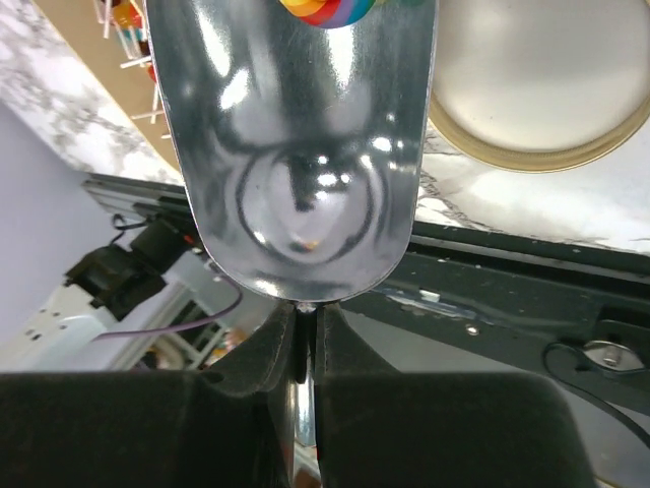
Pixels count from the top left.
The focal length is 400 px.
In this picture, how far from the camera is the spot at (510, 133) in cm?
17.4 centimetres
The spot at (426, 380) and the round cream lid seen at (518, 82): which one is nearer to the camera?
the spot at (426, 380)
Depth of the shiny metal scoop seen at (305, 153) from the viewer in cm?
9.9 centimetres
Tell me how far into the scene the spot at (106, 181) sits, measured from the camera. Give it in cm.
62.4 centimetres
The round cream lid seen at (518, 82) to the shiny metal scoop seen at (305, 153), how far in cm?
10.7 centimetres
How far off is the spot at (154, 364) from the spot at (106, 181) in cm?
201.7 centimetres
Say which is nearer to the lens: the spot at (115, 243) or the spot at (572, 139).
the spot at (572, 139)
